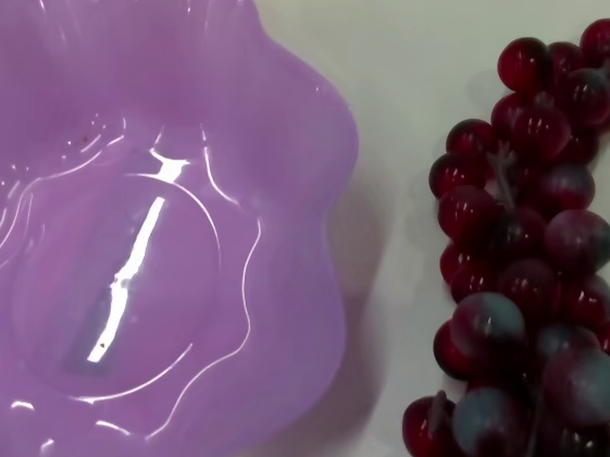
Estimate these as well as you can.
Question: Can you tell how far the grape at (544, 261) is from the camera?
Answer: About 0.190 m from the camera.

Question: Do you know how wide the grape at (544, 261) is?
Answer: Maybe 0.016 m.

